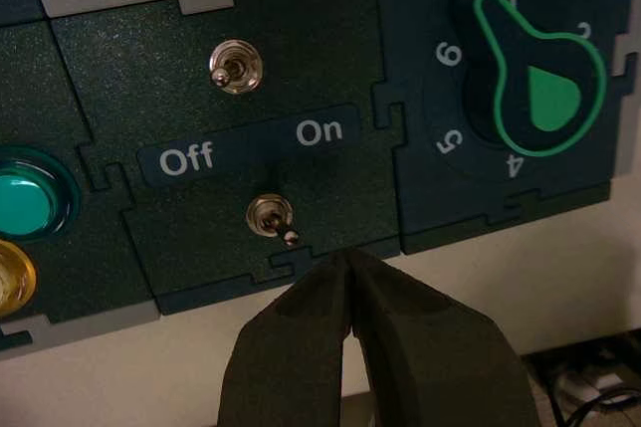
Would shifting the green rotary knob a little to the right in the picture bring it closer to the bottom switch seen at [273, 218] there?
no
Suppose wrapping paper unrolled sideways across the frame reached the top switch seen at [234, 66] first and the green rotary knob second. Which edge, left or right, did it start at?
left
